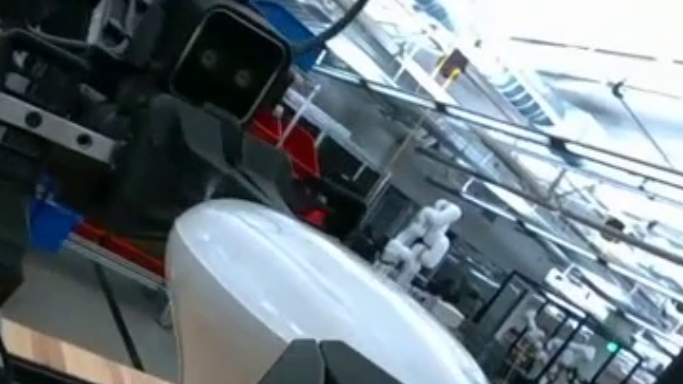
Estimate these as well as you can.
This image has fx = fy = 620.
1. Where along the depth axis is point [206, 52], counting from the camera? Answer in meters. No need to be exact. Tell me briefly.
Approximately 0.29 m.
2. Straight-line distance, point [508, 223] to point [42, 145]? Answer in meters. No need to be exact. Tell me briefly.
Close to 5.25 m.
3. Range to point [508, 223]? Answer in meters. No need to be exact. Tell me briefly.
Roughly 5.28 m from the viewpoint.
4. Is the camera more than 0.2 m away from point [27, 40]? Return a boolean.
True
